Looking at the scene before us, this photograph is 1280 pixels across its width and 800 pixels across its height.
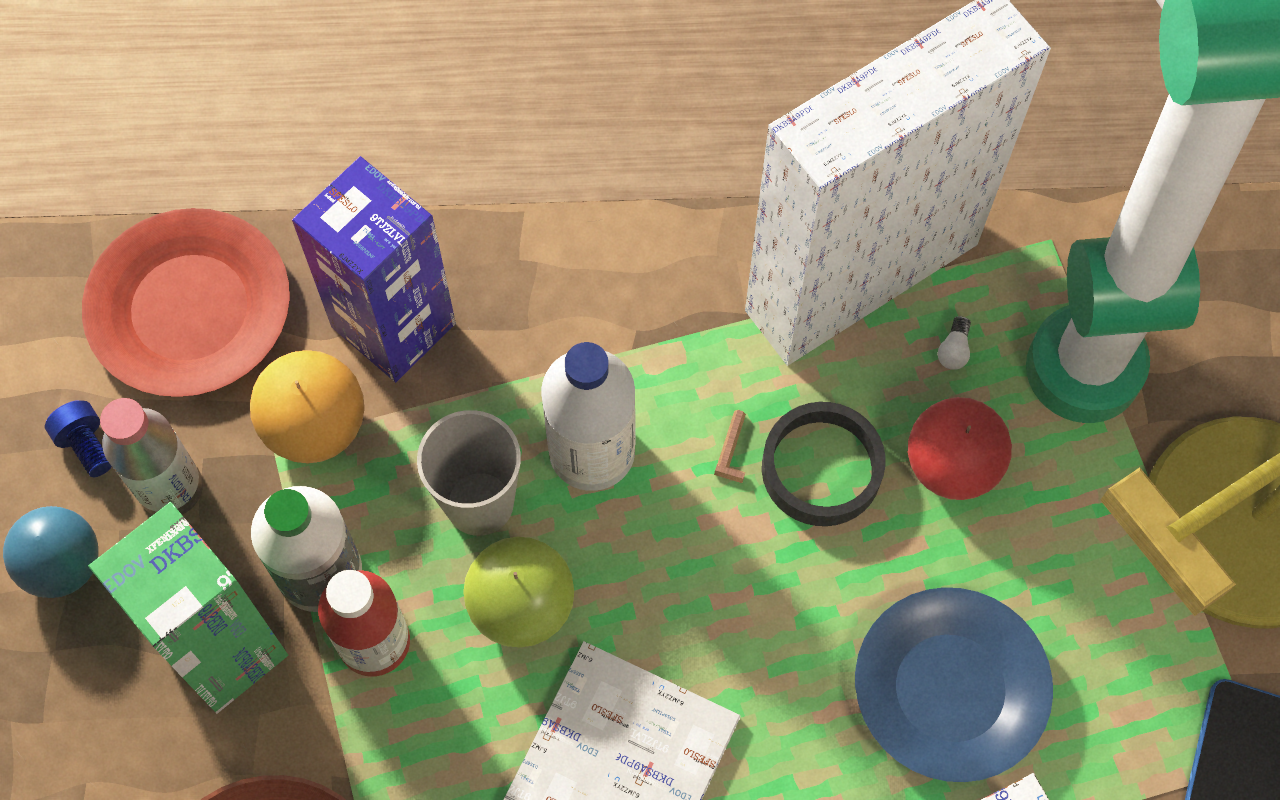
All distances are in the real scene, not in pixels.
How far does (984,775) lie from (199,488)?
615 millimetres

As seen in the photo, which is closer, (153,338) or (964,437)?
(964,437)

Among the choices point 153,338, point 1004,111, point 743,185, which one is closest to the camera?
point 1004,111

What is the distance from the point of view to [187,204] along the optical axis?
2.26 meters

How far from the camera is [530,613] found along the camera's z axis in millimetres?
1336

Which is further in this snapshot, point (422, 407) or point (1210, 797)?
point (422, 407)

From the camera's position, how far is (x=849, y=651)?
4.571ft

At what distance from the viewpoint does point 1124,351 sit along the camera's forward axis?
1377 millimetres

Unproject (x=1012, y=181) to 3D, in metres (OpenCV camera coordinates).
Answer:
(0.445, -0.261, 2.270)

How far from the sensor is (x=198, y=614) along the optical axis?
120.8 cm

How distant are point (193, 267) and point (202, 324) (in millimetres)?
51

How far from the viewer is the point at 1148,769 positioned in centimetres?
136.2

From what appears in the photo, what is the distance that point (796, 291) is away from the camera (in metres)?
1.36

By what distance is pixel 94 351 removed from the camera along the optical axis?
4.804ft

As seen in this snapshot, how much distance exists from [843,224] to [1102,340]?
0.22 meters

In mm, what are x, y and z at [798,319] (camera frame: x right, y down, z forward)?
(117, -59, 1397)

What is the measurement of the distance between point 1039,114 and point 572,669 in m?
1.20
